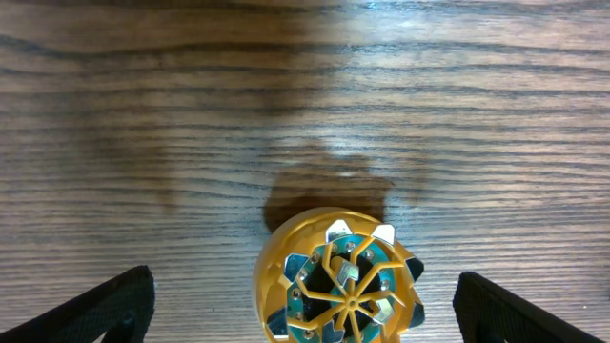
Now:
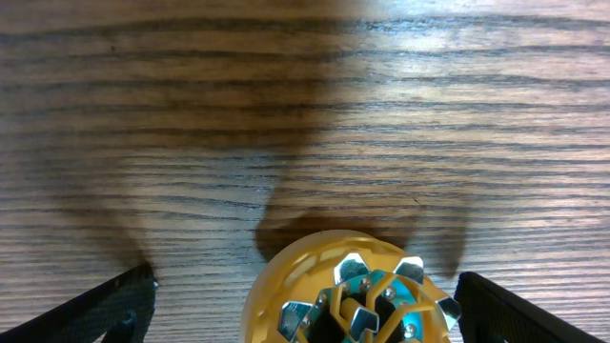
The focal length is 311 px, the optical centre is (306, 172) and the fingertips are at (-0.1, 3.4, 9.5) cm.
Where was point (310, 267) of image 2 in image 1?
[306, 232]
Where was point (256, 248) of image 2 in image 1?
[264, 222]
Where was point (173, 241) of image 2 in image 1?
[197, 215]
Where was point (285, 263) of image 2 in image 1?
[286, 232]
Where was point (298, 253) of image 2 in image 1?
[296, 224]
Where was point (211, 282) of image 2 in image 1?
[226, 251]
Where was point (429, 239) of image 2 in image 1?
[405, 216]
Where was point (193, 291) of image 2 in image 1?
[210, 258]
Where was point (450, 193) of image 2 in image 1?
[420, 178]
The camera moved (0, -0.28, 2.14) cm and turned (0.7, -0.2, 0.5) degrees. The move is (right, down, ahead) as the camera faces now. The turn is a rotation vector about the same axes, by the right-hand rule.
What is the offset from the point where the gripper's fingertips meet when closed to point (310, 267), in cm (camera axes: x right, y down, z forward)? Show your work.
In image 1: (306, 232)
Lens distortion: small
Corrected for the turn = (306, 232) rotated by (-0.7, 0.2, -0.5) degrees = (308, 236)
Parallax in y = 236 - 267 = -31 px
Pixels from centre = 236 - 172 = 64 px
Depth = (focal length · move down - pixels from centre · move ahead) / parallax = (311 · (-0.28) - 64 · 2.14) / (-31) = (-87.08 - 136.96) / (-31) = -224.04 / (-31) = 7.2 cm
Right of the camera = (x - centre x) · depth / focal length = (310 - 306) · 7.2 / 311 = 0.1 cm
Down from the camera = (y - centre y) · depth / focal length = (267 - 172) · 7.2 / 311 = 2.2 cm
From the fingertips = (right, down, depth) - fingertips = (0.1, 2.2, 7.2) - (-0.1, 3.4, 9.5) = (0.2, -1.2, -2.3) cm
Between the fingers? no
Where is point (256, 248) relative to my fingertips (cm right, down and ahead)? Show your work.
In image 1: (264, 222)
Lens distortion: small
Corrected for the turn = (264, 222) rotated by (-0.7, 0.2, -0.5) degrees = (265, 226)
Parallax in y = 226 - 248 = -22 px
Pixels from centre = 226 - 172 = 54 px
Depth = (focal length · move down - pixels from centre · move ahead) / parallax = (311 · (-0.28) - 54 · 2.14) / (-22) = (-87.08 - 115.56) / (-22) = -202.64 / (-22) = 9.2 cm
Right of the camera = (x - centre x) · depth / focal length = (256 - 306) · 9.2 / 311 = -1.5 cm
Down from the camera = (y - centre y) · depth / focal length = (248 - 172) · 9.2 / 311 = 2.2 cm
From the fingertips = (right, down, depth) - fingertips = (-1.5, 2.2, 9.2) - (-0.1, 3.4, 9.5) = (-1.4, -1.2, -0.3) cm
Between the fingers? maybe
